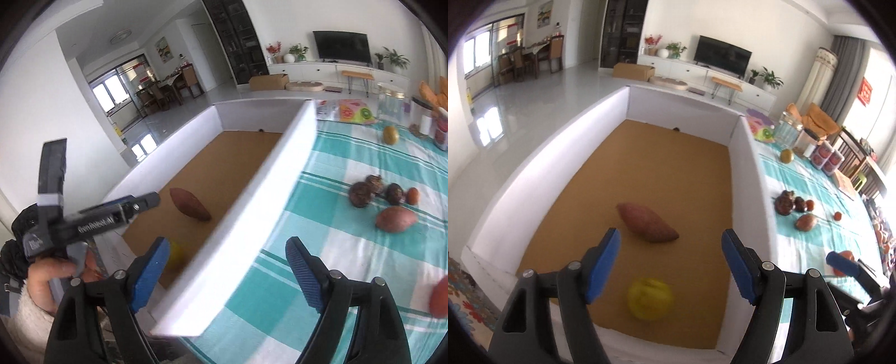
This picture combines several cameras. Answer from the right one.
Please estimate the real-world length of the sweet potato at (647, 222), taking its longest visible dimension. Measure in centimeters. 8.9 cm
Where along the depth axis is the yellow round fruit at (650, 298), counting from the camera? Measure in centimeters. 14.3 cm
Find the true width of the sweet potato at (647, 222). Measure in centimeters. 3.8 cm
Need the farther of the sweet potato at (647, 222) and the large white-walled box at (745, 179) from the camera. the large white-walled box
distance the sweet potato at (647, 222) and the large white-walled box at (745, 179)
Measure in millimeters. 171 mm
